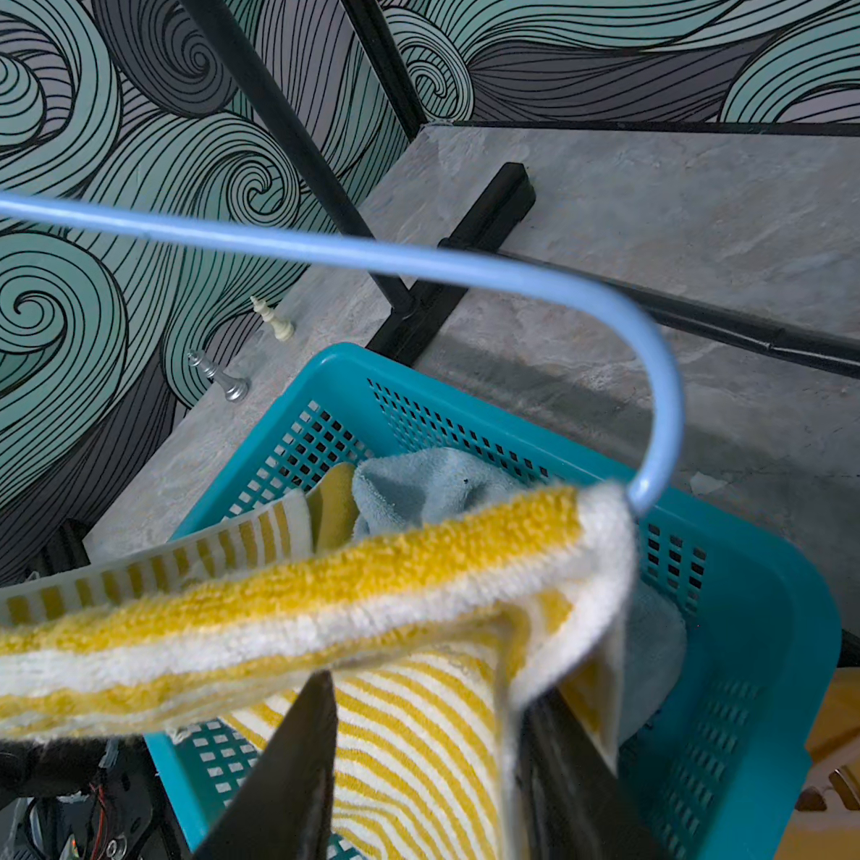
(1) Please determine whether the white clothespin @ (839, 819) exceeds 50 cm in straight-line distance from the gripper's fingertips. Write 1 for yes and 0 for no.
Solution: 0
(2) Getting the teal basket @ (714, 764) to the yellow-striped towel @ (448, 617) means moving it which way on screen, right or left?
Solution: left
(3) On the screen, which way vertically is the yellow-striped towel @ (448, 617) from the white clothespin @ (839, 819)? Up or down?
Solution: up
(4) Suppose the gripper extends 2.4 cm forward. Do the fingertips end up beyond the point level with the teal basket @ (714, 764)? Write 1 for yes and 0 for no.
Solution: 0
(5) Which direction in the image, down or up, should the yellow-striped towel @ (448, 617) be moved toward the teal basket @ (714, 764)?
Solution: down
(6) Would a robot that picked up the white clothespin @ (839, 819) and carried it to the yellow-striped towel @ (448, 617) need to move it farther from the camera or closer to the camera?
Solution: closer
